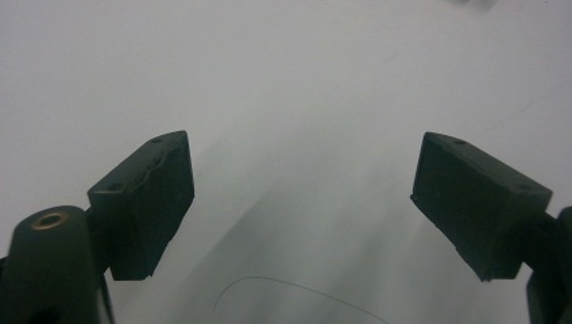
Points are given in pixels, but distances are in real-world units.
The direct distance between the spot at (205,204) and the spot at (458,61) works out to sixteen centimetres.
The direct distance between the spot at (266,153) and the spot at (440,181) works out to eight centimetres.
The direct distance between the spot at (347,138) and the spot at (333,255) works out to six centimetres.
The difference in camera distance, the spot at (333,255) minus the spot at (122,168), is four centimetres.
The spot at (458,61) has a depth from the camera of seventeen centimetres.
